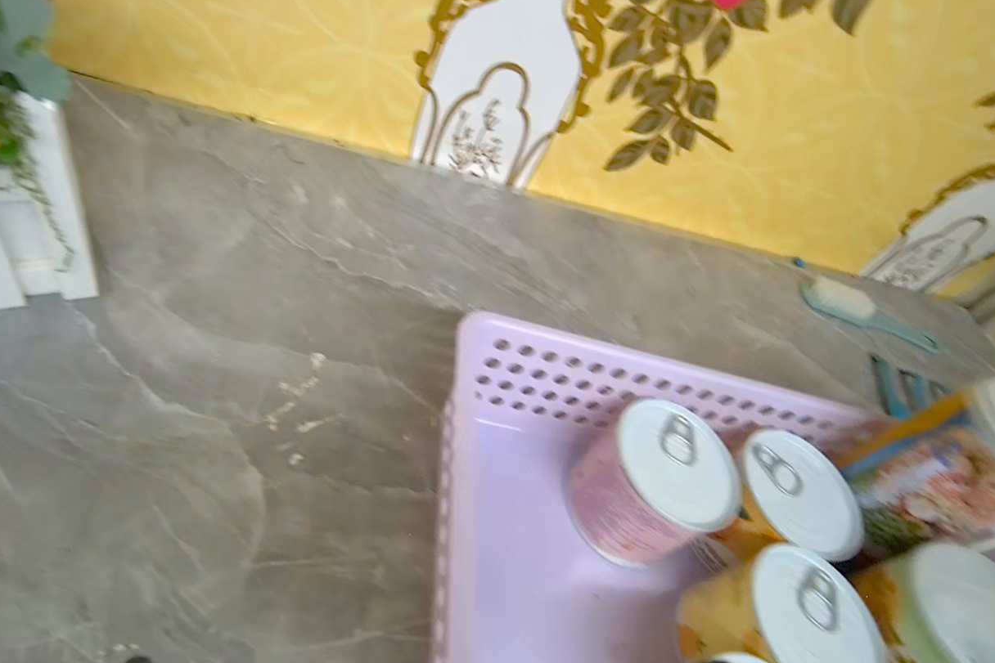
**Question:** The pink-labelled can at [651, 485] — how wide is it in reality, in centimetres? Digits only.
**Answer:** 9.4

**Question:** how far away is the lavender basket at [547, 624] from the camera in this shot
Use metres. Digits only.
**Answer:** 0.298

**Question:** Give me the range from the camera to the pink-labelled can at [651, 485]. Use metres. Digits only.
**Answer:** 0.291

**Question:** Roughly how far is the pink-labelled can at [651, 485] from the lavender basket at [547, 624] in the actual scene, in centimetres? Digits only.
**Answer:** 9.0

